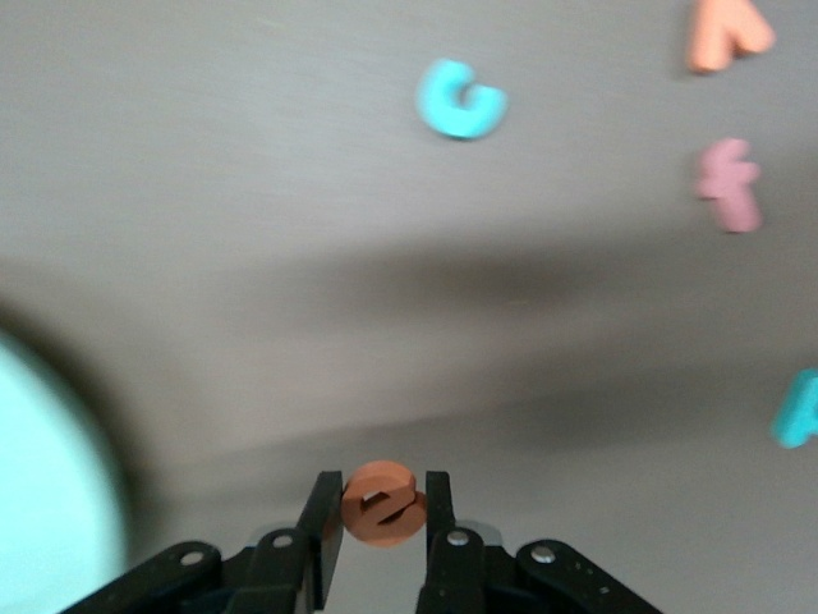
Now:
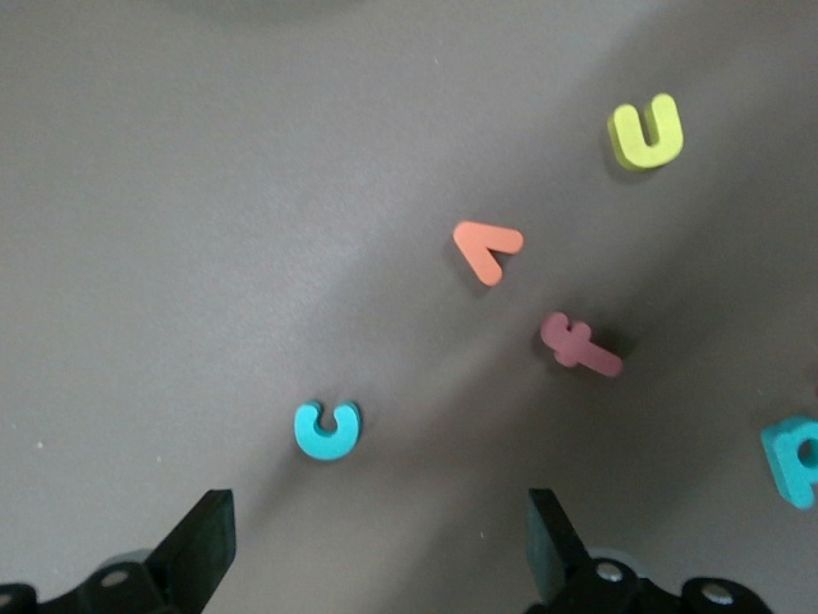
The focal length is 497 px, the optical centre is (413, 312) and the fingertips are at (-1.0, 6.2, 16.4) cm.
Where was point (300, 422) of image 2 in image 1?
[432, 78]
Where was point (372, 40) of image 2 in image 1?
out of view
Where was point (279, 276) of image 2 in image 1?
out of view
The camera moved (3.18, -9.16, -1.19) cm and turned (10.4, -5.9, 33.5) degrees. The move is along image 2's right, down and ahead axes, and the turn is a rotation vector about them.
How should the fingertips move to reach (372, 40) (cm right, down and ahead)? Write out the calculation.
In image 1: out of view, so can't triangulate
Estimated depth ≈ 18.7 cm
Right of the camera = (x − centre x) × depth ÷ focal length = (372 − 413) × 18.7 ÷ 497 = -1.5 cm
Down from the camera = (y − centre y) × depth ÷ focal length = (40 − 312) × 18.7 ÷ 497 = -10.2 cm
Offset = (right, down, depth) − fingertips = (-1.5, -10.2, 18.7) − (-1.0, 6.2, 16.4) = (-0.5, -16.4, 2.3) cm
Would closing now pinch that exact spot? no
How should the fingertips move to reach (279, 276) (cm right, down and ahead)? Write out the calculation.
In image 1: out of view, so can't triangulate
Estimated depth ≈ 19.3 cm
Right of the camera = (x − centre x) × depth ÷ focal length = (279 − 413) × 19.3 ÷ 497 = -5.2 cm
Down from the camera = (y − centre y) × depth ÷ focal length = (276 − 312) × 19.3 ÷ 497 = -1.4 cm
Offset = (right, down, depth) − fingertips = (-5.2, -1.4, 19.3) − (-1.0, 6.2, 16.4) = (-4.2, -7.6, 2.9) cm
Would closing now pinch that exact spot? no
